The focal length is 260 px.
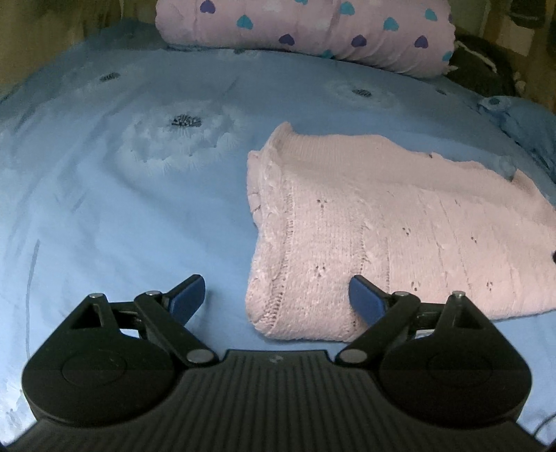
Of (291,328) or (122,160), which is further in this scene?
(122,160)

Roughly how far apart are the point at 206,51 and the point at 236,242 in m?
0.638

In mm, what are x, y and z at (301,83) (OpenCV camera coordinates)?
(45, -260, 457)

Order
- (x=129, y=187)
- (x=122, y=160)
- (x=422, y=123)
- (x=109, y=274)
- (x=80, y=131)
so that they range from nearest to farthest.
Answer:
(x=109, y=274) → (x=129, y=187) → (x=122, y=160) → (x=80, y=131) → (x=422, y=123)

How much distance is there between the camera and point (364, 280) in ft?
0.433

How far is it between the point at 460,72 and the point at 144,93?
3.543ft

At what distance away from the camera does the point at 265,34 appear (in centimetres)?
54.7

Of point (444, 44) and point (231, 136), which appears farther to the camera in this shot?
point (444, 44)

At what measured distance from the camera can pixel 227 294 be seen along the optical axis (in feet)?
0.569

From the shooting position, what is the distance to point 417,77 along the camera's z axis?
0.623 meters

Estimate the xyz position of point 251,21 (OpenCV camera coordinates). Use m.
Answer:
(-0.068, -0.492, 0.513)

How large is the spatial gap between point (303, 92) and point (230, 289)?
0.384 m

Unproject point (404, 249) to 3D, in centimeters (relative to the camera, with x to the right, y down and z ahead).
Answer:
(9.4, 2.3, 17.8)

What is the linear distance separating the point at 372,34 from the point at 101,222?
2.289 feet

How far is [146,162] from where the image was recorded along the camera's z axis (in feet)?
0.857

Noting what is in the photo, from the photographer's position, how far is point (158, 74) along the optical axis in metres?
0.463

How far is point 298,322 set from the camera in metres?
0.146

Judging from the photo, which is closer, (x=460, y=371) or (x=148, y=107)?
(x=460, y=371)

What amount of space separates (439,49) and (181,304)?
813mm

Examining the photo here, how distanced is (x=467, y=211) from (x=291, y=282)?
20.1 centimetres

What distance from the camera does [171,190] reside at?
235mm

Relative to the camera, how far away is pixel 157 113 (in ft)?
1.109

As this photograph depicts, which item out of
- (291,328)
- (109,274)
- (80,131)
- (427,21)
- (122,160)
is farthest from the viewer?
(427,21)
